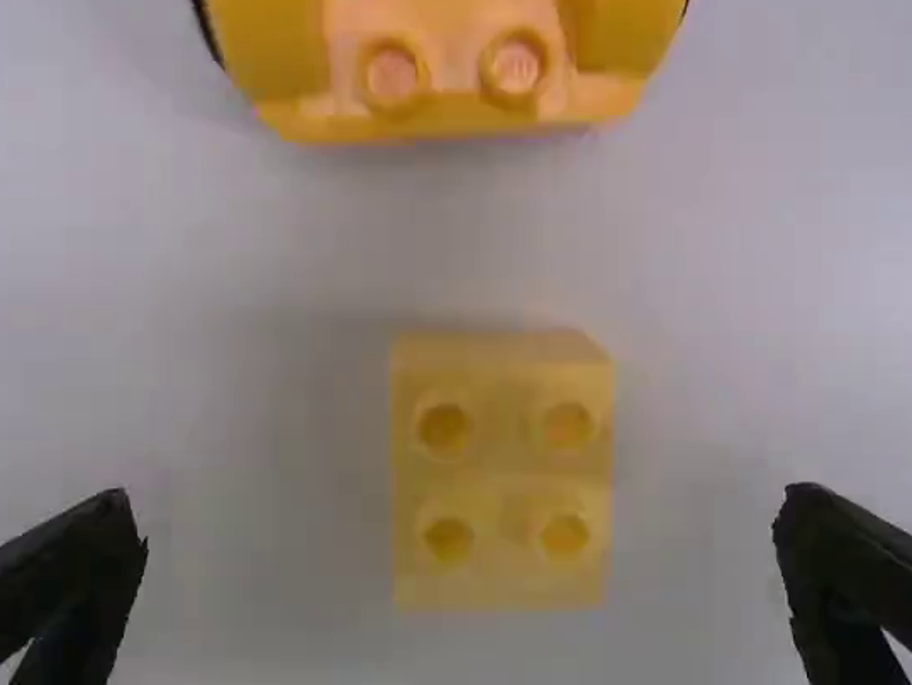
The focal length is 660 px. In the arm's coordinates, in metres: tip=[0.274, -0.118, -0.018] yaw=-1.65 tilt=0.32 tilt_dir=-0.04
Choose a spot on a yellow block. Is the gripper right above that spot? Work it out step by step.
Yellow block: at (502, 472)
Where the gripper would land: (460, 524)
Gap right in the picture ≈ 0.005 m
Gap up in the picture ≈ 0.008 m
Picture right, in the arm's axes = (cos(yaw), sin(yaw)) = (cos(-1.65), sin(-1.65)) = (-0.079, -0.997)
Picture up, in the arm's axes = (-sin(yaw), cos(yaw)) = (0.997, -0.079)
Move = gap right × picture right + gap up × picture up = 0.005 × (-0.079, -0.997) + 0.008 × (0.997, -0.079) = (0.008, -0.006) m
New position = tip + move = (0.274, -0.118) + (0.008, -0.006) = (0.282, -0.124) m
Length of the move = √(0.008² + (-0.006)²) = 0.010 m
Lined up (within 0.02 m)? 0.010 < 0.02, so yes
